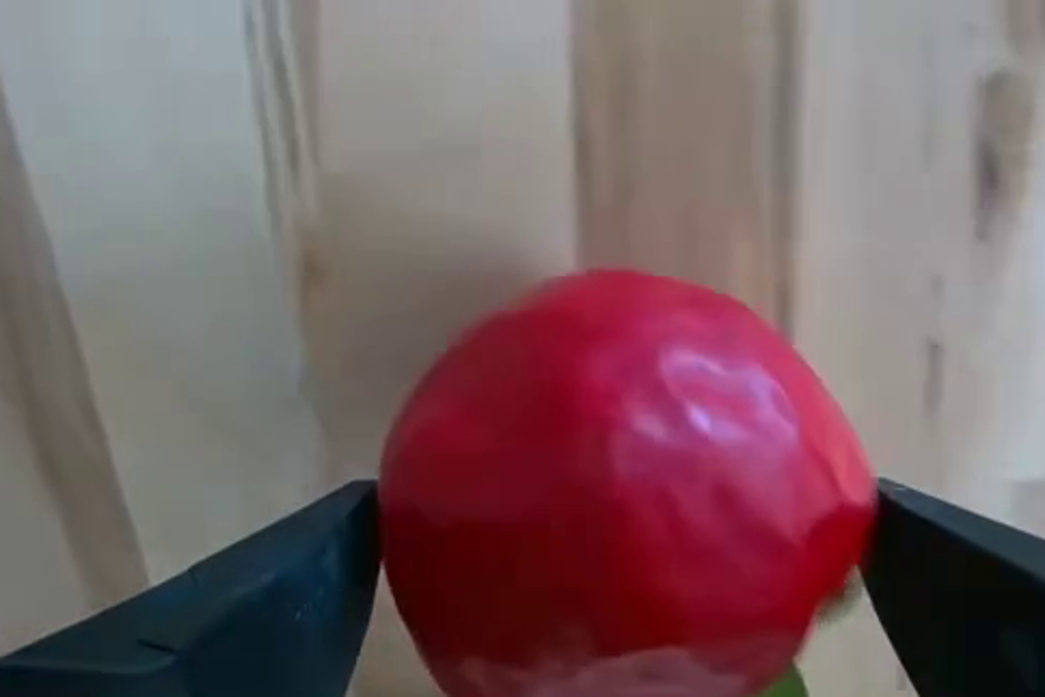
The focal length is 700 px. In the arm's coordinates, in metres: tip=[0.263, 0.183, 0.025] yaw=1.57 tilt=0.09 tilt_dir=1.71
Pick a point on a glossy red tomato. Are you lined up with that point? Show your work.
Glossy red tomato: pixel (629, 493)
Where the gripper would land: (630, 511)
Error right in the image ≈ -0.005 m
Error up in the image ≈ 0.017 m
Image right, in the arm's axes = (cos(yaw), sin(yaw)) = (cos(1.57), sin(1.57)) = (0.001, 1.000)
Image up, in the arm's axes = (-sin(yaw), cos(yaw)) = (-1.000, 0.001)
Move = error right × image right + error up × image up = -0.005 × (0.001, 1.000) + 0.017 × (-1.000, 0.001) = (-0.017, -0.005) m
New position = tip + move = (0.263, 0.183) + (-0.017, -0.005) = (0.246, 0.178) m
Distance to move = √((-0.017)² + (-0.005)²) = 0.018 m
Lined up (within 0.02 m)? 0.018 < 0.02, so yes
